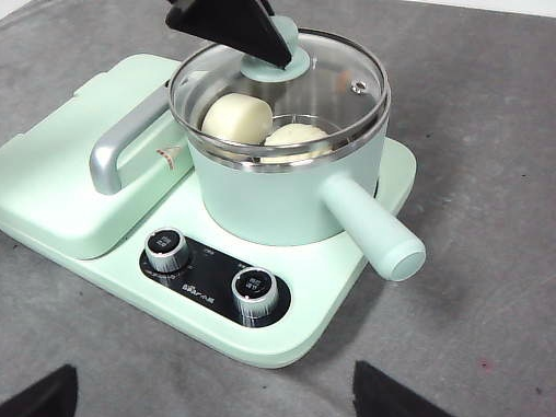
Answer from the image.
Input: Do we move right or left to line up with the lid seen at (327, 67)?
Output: right
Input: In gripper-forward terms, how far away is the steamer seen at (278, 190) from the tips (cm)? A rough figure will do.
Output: 24 centimeters
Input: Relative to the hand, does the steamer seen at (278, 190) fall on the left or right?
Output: right
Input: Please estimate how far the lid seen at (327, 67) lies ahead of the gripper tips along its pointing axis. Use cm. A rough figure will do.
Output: 31 centimeters
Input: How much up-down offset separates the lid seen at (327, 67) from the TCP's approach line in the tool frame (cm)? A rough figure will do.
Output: up 7 centimeters
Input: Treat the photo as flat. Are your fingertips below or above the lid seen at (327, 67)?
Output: below
